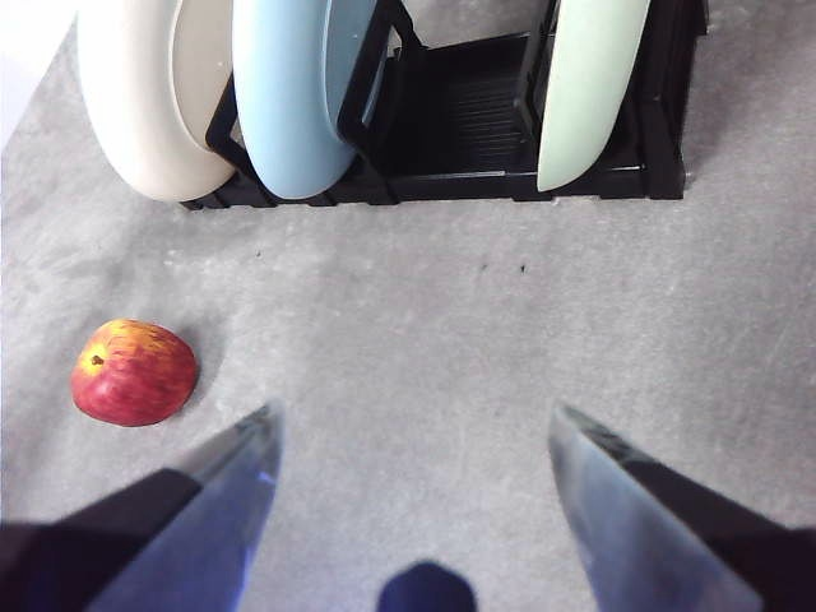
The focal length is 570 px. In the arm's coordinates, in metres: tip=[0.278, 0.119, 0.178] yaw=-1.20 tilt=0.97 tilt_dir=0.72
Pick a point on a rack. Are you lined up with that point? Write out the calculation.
Rack: at (467, 126)
Spot straight below the gripper: (579, 524)
Error right in the image ≈ -0.036 m
Error up in the image ≈ 0.249 m
Image right, in the arm's axes = (cos(yaw), sin(yaw)) = (cos(-1.20), sin(-1.20)) = (0.362, -0.932)
Image up, in the arm's axes = (-sin(yaw), cos(yaw)) = (0.932, 0.362)
Move = error right × image right + error up × image up = -0.036 × (0.362, -0.932) + 0.249 × (0.932, 0.362) = (0.219, 0.124) m
Target = tip + move = (0.278, 0.119) + (0.219, 0.124) = (0.497, 0.243) m
Length of the move = √(0.219² + 0.124²) = 0.252 m
Lined up (within 0.02 m)? 0.252 ≥ 0.02, so no
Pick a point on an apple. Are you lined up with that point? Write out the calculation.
Apple: at (131, 372)
Spot straight below the gripper: (579, 524)
Error right in the image ≈ -0.261 m
Error up in the image ≈ 0.101 m
Image right, in the arm's axes = (cos(yaw), sin(yaw)) = (cos(-1.20), sin(-1.20)) = (0.362, -0.932)
Image up, in the arm's axes = (-sin(yaw), cos(yaw)) = (0.932, 0.362)
Move = error right × image right + error up × image up = -0.261 × (0.362, -0.932) + 0.101 × (0.932, 0.362) = (0.000, 0.280) m
Target = tip + move = (0.278, 0.119) + (0.000, 0.280) = (0.278, 0.399) m
Length of the move = √(0.000² + 0.280²) = 0.280 m
Lined up (within 0.02 m)? 0.280 ≥ 0.02, so no
